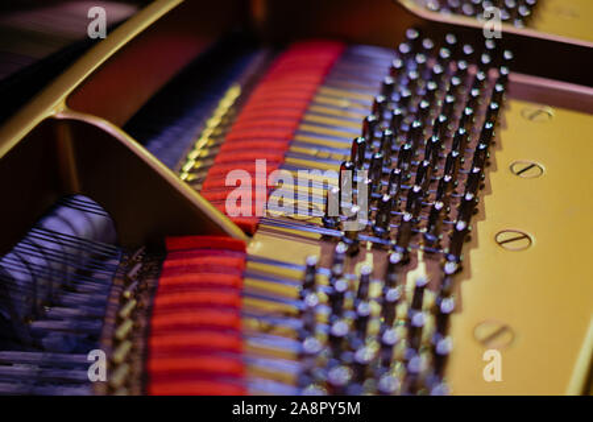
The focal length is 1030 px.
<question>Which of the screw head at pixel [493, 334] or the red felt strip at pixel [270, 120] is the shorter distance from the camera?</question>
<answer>the screw head</answer>
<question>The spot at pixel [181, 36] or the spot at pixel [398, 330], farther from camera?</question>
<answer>the spot at pixel [181, 36]</answer>
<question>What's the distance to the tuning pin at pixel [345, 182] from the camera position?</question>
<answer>about 604 mm</answer>
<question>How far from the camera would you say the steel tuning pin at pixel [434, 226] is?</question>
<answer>about 577 mm</answer>
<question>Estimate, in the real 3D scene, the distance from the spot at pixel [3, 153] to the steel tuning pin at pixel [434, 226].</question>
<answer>about 237 mm</answer>
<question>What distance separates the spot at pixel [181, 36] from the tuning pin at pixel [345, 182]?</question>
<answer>about 186 mm</answer>
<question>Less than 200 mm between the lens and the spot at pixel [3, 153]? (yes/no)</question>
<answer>no</answer>
